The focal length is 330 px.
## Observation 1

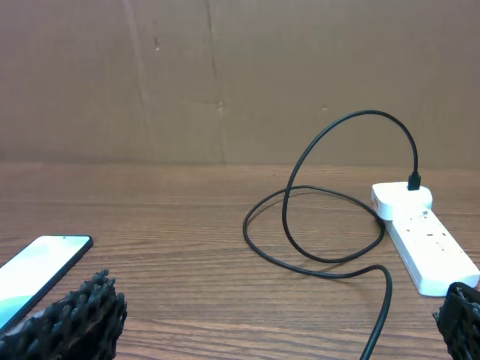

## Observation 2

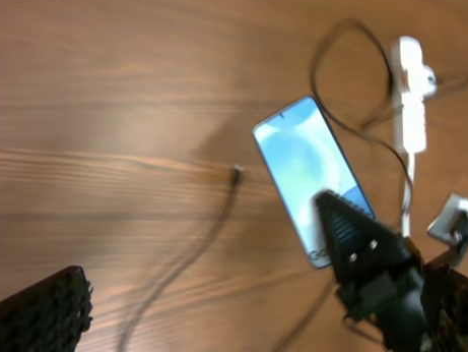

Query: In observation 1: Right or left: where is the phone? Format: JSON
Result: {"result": "left"}
